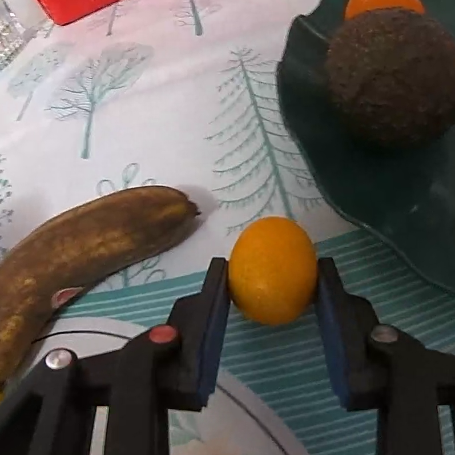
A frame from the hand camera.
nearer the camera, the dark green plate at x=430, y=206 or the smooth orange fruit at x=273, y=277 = smooth orange fruit
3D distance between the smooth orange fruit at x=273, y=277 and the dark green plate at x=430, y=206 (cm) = 7
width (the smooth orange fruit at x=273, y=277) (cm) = 3
